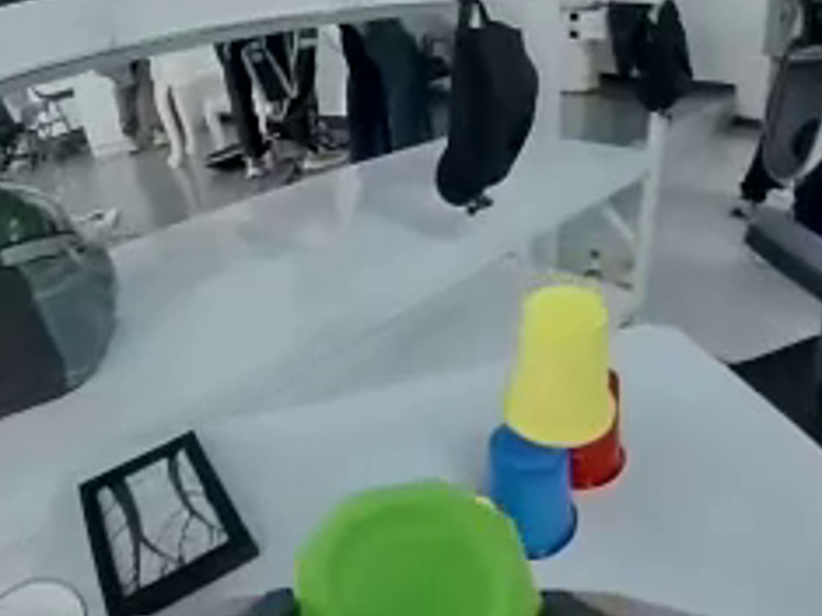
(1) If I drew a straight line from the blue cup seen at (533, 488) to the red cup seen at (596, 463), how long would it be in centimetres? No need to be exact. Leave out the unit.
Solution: 8
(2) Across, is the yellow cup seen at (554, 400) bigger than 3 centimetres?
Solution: Yes
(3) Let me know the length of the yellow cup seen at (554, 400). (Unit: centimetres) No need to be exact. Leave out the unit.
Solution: 10
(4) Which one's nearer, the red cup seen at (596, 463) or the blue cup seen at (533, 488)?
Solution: blue cup
